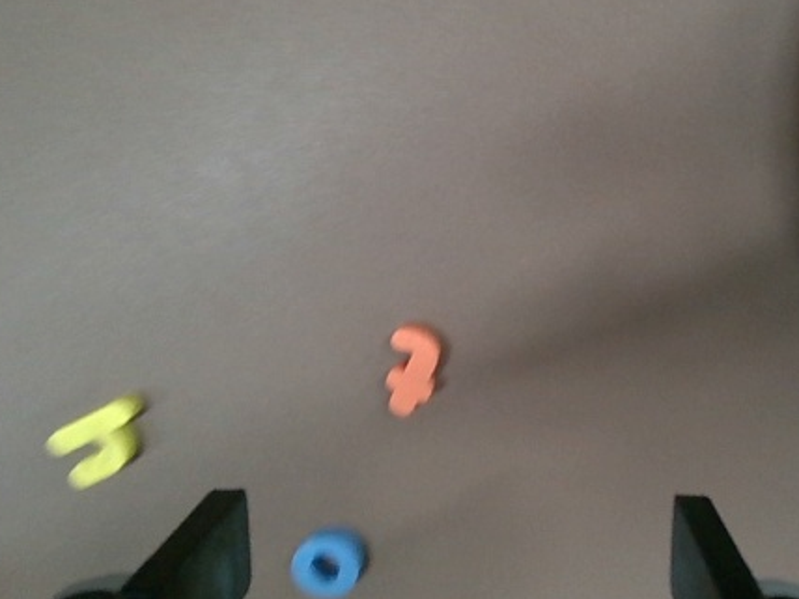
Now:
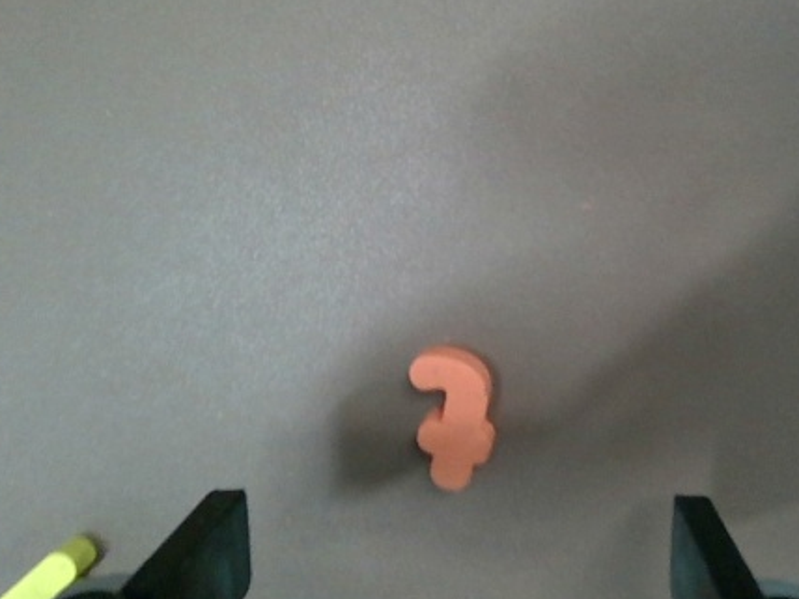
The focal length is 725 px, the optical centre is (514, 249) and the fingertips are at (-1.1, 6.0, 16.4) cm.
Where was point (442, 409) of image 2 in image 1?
[405, 365]
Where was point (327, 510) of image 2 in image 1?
[309, 415]
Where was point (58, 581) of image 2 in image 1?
[117, 420]
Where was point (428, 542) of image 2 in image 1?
[375, 445]
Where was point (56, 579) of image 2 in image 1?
[115, 418]
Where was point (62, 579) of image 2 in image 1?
[119, 420]
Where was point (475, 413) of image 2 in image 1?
[427, 371]
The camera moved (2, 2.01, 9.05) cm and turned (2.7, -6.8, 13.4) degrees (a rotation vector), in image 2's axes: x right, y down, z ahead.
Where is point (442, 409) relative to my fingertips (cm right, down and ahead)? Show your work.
In image 1: (405, 365)
Lens distortion: small
Without the rotation = (405, 365) rotated by (-2.7, 6.8, -13.4) degrees = (524, 411)
Disparity in x = 524 - 442 = 82 px
Pixels from centre = 524 - 514 = 10 px
Depth = (focal length · move right - pixels from centre · move ahead) / disparity = (725 · 2 - 10 · 9.05) / 82 = (1450 - 90.5) / 82 = 1359.5 / 82 = 16.6 cm
Right of the camera = (x - centre x) · depth / focal length = (442 - 514) · 16.6 / 725 = -1.6 cm
Down from the camera = (y - centre y) · depth / focal length = (409 - 249) · 16.6 / 725 = 3.7 cm
Offset = (right, down, depth) - fingertips = (-1.6, 3.7, 16.6) - (-1.1, 6.0, 16.4) = (-0.5, -2.3, 0.2) cm
Between the fingers? no
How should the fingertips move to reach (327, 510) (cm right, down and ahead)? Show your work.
In image 1: (309, 415)
Lens distortion: small
Without the rotation = (309, 415) rotated by (-2.7, 6.8, -13.4) degrees = (444, 480)
Disparity in x = 444 - 327 = 117 px
Pixels from centre = 444 - 514 = -70 px
Depth = (focal length · move right - pixels from centre · move ahead) / disparity = (725 · 2 - (-70) · 9.05) / 117 = (1450 - (-633.5)) / 117 = 2083.5 / 117 = 17.8 cm
Right of the camera = (x - centre x) · depth / focal length = (327 - 514) · 17.8 / 725 = -4.6 cm
Down from the camera = (y - centre y) · depth / focal length = (510 - 249) · 17.8 / 725 = 6.4 cm
Offset = (right, down, depth) - fingertips = (-4.6, 6.4, 17.8) - (-1.1, 6.0, 16.4) = (-3.5, 0.4, 1.4) cm
Between the fingers? maybe
